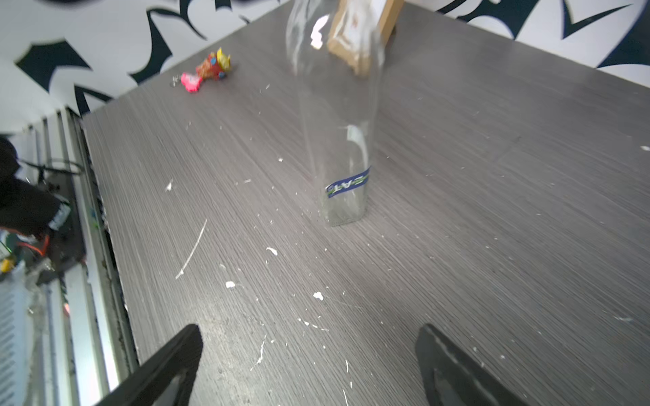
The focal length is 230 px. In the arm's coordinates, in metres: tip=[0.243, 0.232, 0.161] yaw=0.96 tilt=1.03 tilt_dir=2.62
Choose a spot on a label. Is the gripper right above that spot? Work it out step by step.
Label: pixel (348, 184)
Spot straight below the gripper: (338, 348)
Gap right in the image ≈ 0.020 m
Gap up in the image ≈ 0.121 m
Image right, in the arm's axes = (cos(yaw), sin(yaw)) = (cos(0.96), sin(0.96)) = (0.574, 0.819)
Image up, in the arm's axes = (-sin(yaw), cos(yaw)) = (-0.819, 0.574)
Move = gap right × image right + gap up × image up = 0.020 × (0.574, 0.819) + 0.121 × (-0.819, 0.574) = (-0.088, 0.086) m
Target = tip + move = (0.243, 0.232) + (-0.088, 0.086) = (0.155, 0.318) m
Length of the move = √((-0.088)² + 0.086²) = 0.123 m
Lined up (within 0.02 m)? 0.123 ≥ 0.02, so no
